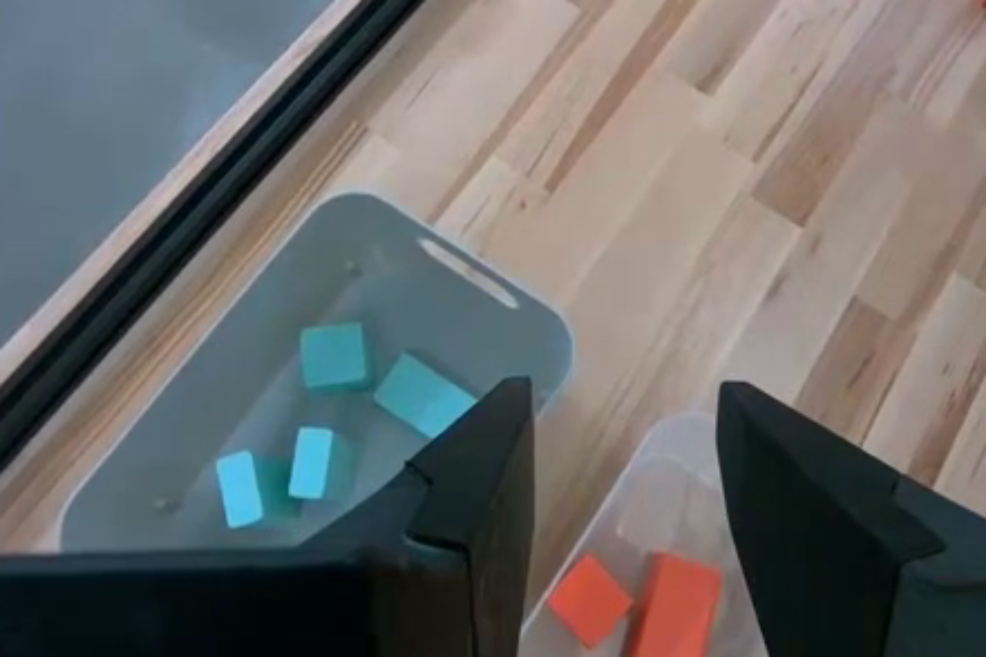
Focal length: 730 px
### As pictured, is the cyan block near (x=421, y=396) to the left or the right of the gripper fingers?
left

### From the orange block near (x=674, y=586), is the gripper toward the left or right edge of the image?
left

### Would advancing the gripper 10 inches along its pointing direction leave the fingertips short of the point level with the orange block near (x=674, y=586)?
no

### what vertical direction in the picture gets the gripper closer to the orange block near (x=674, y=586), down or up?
down

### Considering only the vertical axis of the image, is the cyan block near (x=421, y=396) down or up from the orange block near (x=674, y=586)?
up

